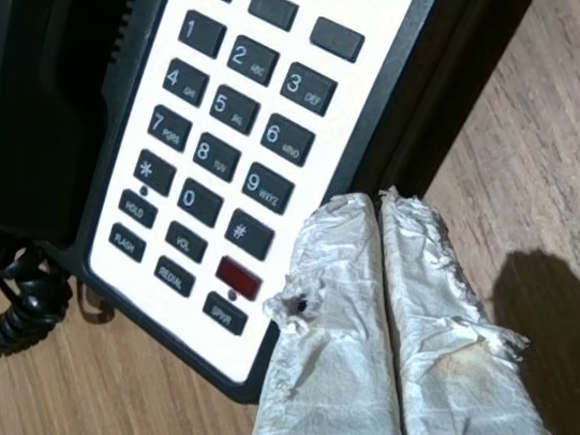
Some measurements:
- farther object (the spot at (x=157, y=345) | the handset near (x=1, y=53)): spot at (x=157, y=345)
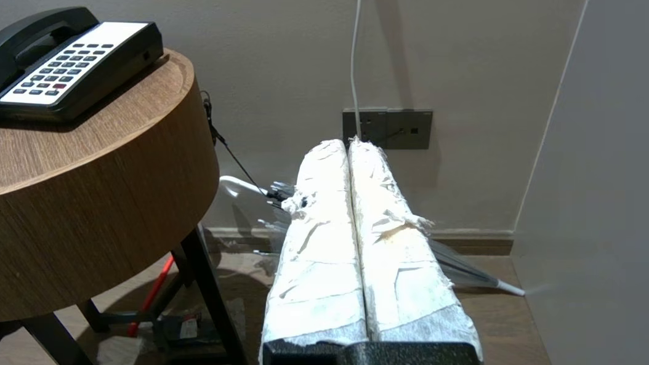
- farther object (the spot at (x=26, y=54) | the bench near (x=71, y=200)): spot at (x=26, y=54)
